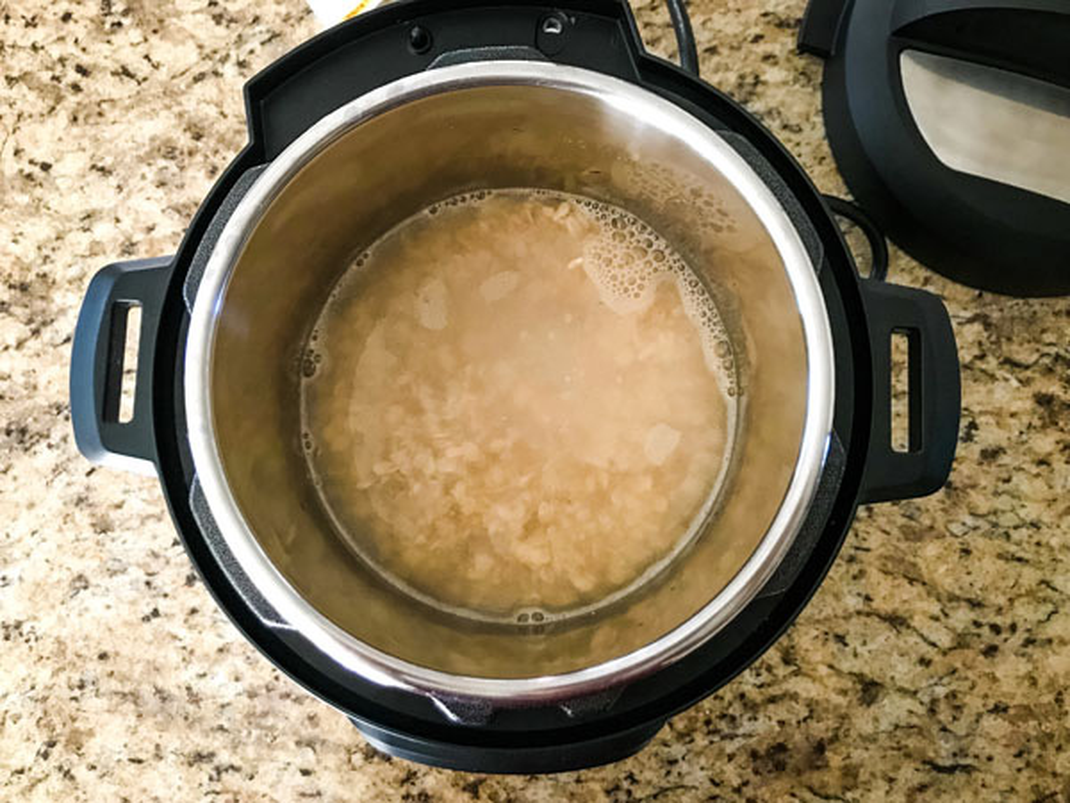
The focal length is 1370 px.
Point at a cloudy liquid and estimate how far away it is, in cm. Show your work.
Location: (519, 404)
Opposite edges: (330, 514), (705, 289)
Span in pixels = √((705 − 330)² + (514 − 289)²) = 437 px
Physical span ≈ 19.5 cm
Distance = focal length × physical span ÷ span in pixels = 1370 × 19.5 ÷ 437 = 61.1 cm
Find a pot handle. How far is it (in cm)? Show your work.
Location: (922, 393)
Opposite edges: (910, 288), (912, 496)
Span in pixels = √((912 − 910)² + (496 − 288)²) = 208 px
Physical span ≈ 8.2 cm
Distance = focal length × physical span ÷ span in pixels = 1370 × 8.2 ÷ 208 = 54.0 cm
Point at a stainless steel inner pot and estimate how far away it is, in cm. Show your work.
Location: (389, 190)
Opposite edges: (197, 452), (812, 270)
Span in pixels = √((812 − 197)² + (452 − 270)²) = 641 px
Physical span ≈ 26.0 cm
Distance = focal length × physical span ÷ span in pixels = 1370 × 26.0 ÷ 641 = 55.6 cm
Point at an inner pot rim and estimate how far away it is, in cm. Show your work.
Location: (596, 671)
Opposite edges: (200, 473), (821, 297)
Span in pixels = √((821 − 200)² + (473 − 297)²) = 645 px
Physical span ≈ 23.8 cm
Distance = focal length × physical span ÷ span in pixels = 1370 × 23.8 ÷ 645 = 50.6 cm
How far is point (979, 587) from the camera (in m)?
0.617
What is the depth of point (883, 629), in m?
0.617
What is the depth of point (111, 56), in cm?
64.2
